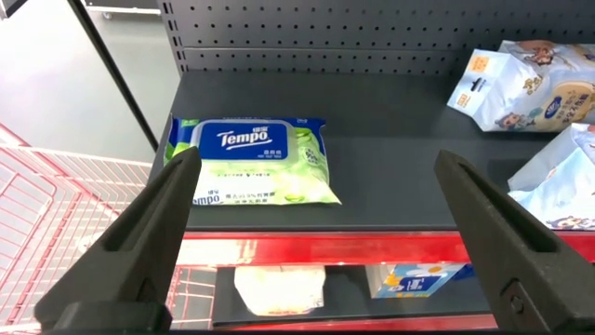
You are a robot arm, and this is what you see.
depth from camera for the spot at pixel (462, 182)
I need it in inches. Estimated at 4.1 inches.
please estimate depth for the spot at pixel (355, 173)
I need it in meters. About 0.380 meters from the camera.
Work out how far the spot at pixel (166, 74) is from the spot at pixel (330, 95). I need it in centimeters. Close to 147.9 centimeters.
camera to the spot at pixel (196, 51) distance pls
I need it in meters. The camera is 0.479 meters from the spot at pixel (196, 51).
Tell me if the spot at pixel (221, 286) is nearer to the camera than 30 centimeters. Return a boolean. false
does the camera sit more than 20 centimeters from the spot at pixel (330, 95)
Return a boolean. true
